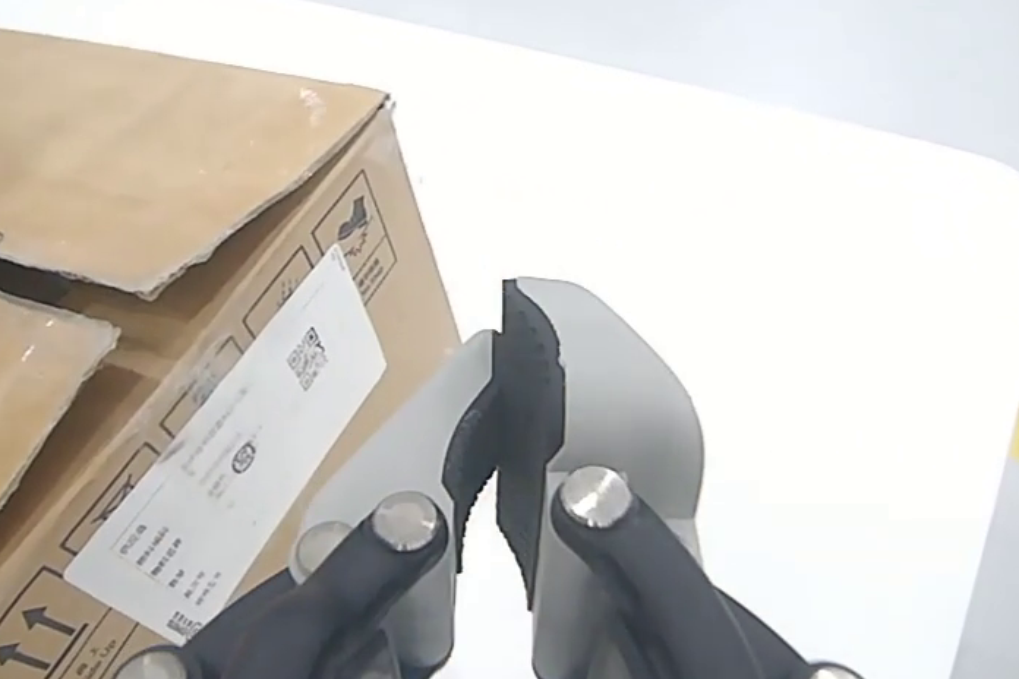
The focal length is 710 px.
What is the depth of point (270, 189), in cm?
21.0
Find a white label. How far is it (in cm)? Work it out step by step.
Location: (227, 452)
Opposite edges: (124, 612), (368, 314)
Span in pixels = √((368 − 124)² + (612 − 314)²) = 385 px
True span ≈ 11.9 cm
Depth = focal length × true span / span in pixels = 710 × 11.9 / 385 = 21.9 cm
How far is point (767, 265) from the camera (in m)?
0.39
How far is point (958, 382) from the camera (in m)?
0.34
